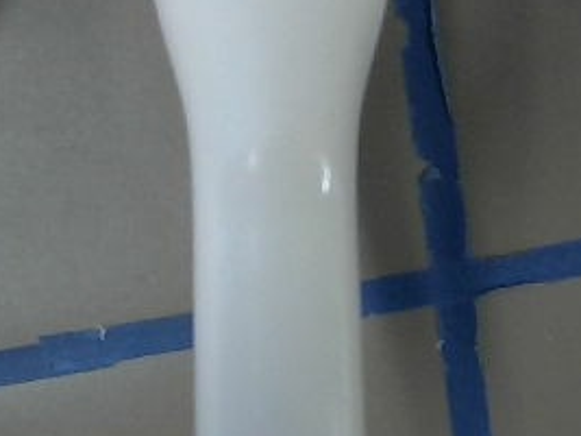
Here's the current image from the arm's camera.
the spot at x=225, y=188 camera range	127 mm.
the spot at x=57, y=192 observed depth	232 mm.
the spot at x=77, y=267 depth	239 mm.
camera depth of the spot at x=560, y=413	264 mm.
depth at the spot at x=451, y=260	247 mm.
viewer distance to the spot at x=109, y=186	233 mm.
